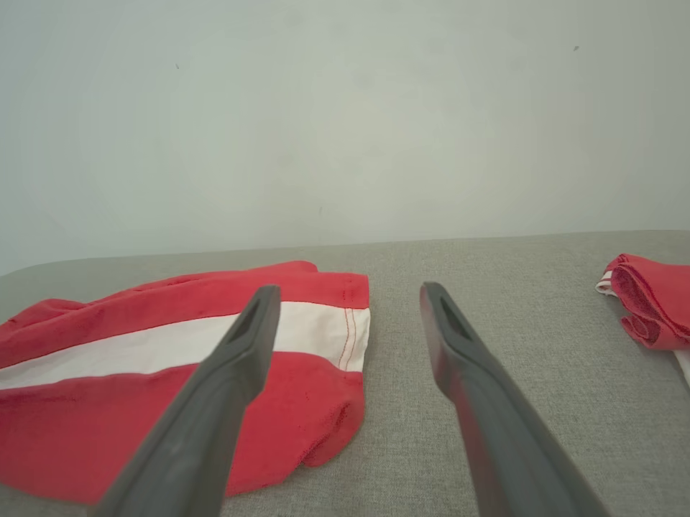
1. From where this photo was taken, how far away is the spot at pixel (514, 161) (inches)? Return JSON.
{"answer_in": 18.8}
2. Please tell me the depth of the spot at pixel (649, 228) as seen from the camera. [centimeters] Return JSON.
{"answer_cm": 47.9}
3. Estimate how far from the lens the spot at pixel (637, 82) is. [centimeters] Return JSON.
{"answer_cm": 40.3}
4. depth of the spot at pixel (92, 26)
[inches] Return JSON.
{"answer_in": 20.0}
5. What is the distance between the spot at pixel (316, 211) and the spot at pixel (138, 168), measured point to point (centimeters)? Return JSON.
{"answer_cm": 31.4}
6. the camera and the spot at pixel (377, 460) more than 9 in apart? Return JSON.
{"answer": false}
